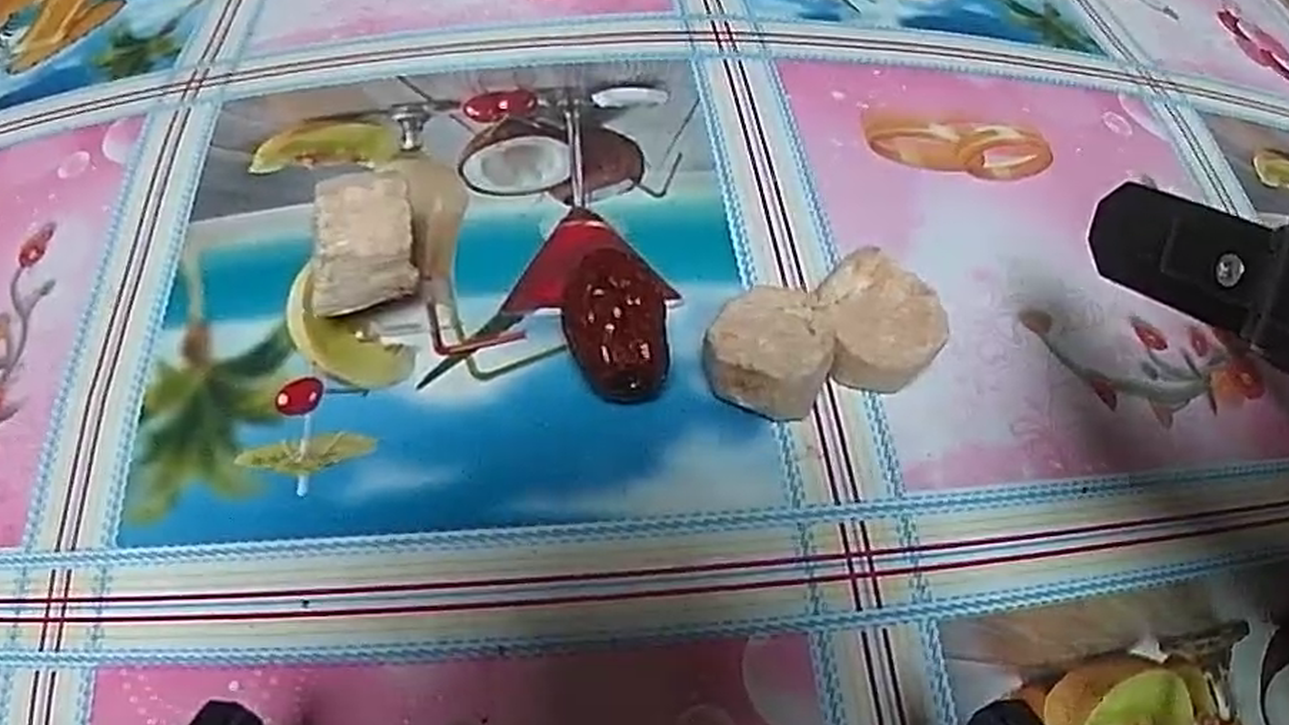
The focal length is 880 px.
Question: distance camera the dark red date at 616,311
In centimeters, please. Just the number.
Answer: 15.3

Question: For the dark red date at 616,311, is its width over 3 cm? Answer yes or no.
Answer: no

